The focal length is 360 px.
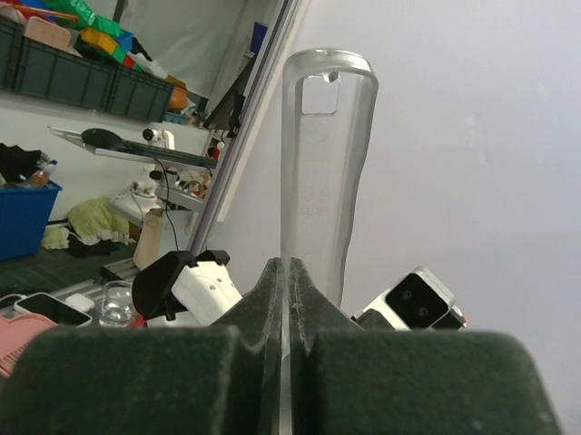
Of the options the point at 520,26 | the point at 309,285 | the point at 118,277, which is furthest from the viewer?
the point at 118,277

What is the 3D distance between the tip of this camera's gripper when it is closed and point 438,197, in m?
0.572

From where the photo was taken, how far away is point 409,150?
2.155ft

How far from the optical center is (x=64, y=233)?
8.159 feet

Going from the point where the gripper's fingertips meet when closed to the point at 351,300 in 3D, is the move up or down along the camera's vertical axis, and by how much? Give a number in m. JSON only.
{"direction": "down", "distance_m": 0.141}

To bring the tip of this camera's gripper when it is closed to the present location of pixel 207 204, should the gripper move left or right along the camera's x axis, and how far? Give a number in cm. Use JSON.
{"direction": "left", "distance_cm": 17.2}

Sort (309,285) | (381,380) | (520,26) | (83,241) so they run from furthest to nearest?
(83,241) → (520,26) → (309,285) → (381,380)

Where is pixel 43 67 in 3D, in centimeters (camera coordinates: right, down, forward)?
(-135.1, -84.1, 192.2)

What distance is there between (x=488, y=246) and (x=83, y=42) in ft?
8.171

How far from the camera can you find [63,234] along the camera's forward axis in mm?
2466

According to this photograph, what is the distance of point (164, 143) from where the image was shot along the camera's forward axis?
1310 millimetres

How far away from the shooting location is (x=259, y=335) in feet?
0.236

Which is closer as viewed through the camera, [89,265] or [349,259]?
[349,259]

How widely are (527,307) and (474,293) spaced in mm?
88

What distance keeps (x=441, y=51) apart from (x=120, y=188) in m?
2.924

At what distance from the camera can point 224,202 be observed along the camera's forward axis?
0.745m

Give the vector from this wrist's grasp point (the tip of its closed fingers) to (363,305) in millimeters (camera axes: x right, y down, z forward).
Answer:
(147, 150, 564)

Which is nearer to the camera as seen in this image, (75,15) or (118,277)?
(118,277)

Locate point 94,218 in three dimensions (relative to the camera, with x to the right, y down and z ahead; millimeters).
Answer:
(-1474, -20, 2664)

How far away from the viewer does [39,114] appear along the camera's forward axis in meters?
2.070

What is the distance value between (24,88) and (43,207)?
2.162ft

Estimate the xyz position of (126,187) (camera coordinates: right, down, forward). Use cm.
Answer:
(-141.4, -29.6, 305.7)

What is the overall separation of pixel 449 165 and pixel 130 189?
1153mm

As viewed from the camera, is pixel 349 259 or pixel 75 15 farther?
pixel 75 15

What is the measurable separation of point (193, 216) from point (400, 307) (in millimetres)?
746

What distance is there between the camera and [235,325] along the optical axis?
79 millimetres

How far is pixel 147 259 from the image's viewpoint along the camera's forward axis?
101.5cm
